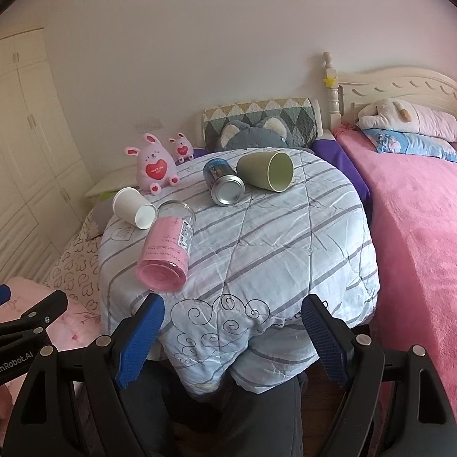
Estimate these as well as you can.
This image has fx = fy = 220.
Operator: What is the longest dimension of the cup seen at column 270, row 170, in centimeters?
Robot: 11.6 cm
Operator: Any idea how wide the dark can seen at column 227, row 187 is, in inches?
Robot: 2.2 in
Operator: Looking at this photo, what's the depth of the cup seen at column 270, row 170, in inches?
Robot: 15.4 in
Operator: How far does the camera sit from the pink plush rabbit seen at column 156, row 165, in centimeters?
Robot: 51.0 cm
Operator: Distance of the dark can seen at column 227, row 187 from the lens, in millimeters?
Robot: 386 mm
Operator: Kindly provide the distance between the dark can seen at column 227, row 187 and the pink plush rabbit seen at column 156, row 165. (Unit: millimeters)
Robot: 241 mm
